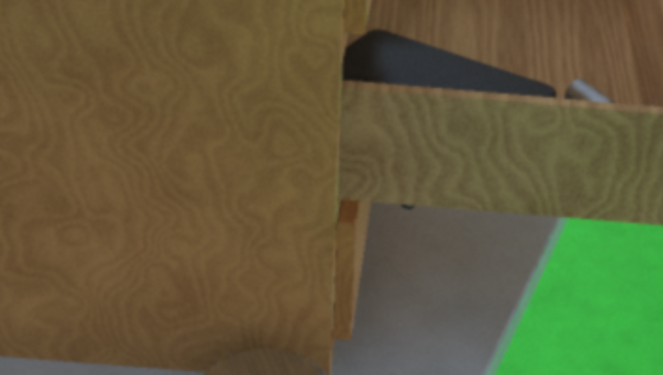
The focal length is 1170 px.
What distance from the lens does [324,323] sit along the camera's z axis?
0.755 metres

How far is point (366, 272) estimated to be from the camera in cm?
87.7

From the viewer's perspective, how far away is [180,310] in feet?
2.497

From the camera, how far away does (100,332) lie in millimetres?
779

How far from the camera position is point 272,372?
0.741m

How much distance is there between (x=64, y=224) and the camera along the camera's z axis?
73.1 centimetres

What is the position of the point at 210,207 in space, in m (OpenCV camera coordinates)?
(-0.071, 0.011, 0.712)

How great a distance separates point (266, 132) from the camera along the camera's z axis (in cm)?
67.7

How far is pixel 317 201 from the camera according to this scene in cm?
70.1

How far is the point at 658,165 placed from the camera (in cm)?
68.9

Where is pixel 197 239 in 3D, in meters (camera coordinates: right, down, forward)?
(-0.080, 0.031, 0.727)
